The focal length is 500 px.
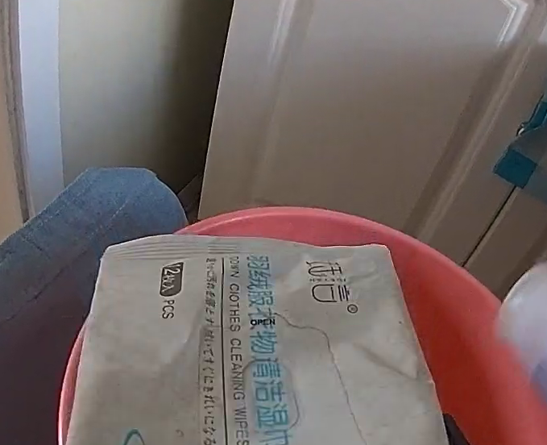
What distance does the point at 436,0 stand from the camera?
473mm

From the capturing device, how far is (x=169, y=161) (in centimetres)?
81.7

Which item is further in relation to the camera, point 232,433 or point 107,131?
point 107,131

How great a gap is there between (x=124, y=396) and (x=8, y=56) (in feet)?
1.25

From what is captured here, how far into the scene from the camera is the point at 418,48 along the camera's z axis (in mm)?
514

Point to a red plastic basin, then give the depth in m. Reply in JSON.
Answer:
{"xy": [526, 416], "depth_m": 0.197}

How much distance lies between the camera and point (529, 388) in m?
0.20

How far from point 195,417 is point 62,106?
0.49 m

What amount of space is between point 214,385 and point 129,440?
0.02 meters

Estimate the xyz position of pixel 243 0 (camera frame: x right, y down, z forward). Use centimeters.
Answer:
(-3.5, -27.3, 56.1)

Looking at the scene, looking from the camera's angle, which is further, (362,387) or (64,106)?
(64,106)

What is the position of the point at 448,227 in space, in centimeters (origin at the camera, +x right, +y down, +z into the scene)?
(23.1, 0.2, 62.9)

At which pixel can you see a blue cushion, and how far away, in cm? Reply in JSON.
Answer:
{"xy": [10, 351], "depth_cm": 20.3}

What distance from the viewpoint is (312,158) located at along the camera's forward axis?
2.157ft

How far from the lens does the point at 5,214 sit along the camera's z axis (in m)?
0.52

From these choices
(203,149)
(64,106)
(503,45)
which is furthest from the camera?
(203,149)

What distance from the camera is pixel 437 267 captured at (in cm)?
23.4

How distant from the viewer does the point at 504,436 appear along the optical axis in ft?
0.68
